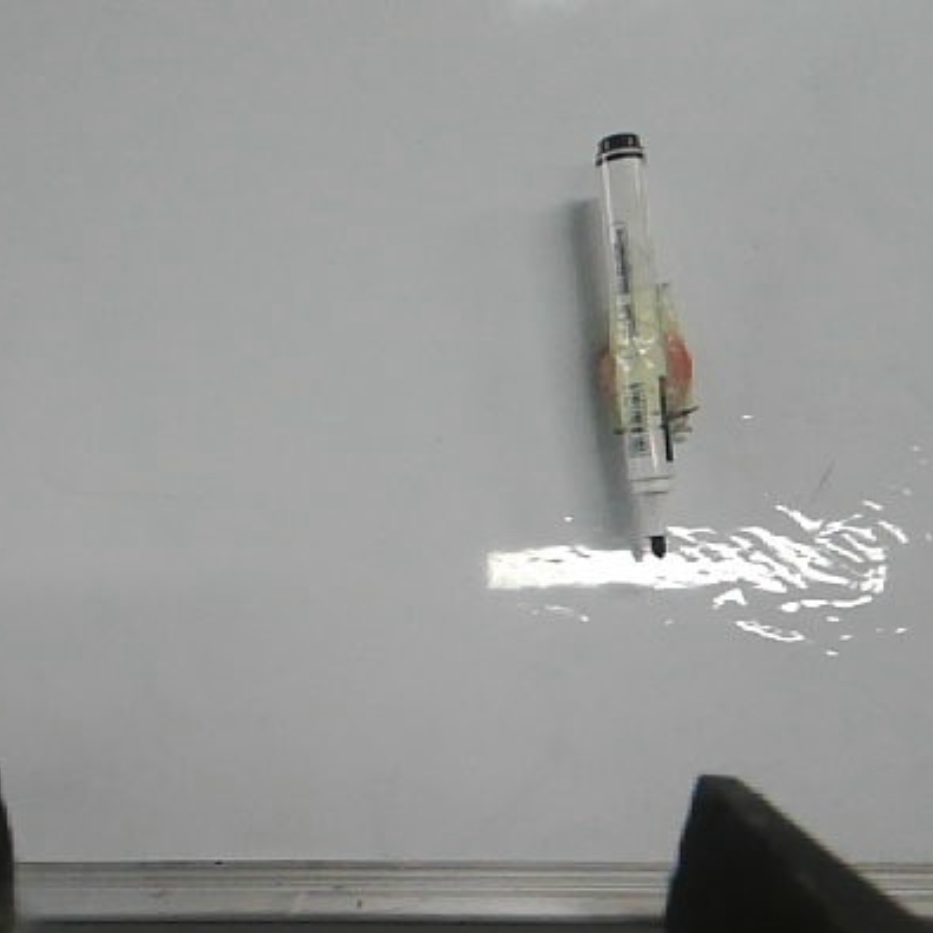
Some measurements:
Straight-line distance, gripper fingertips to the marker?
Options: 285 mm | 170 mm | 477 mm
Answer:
285 mm
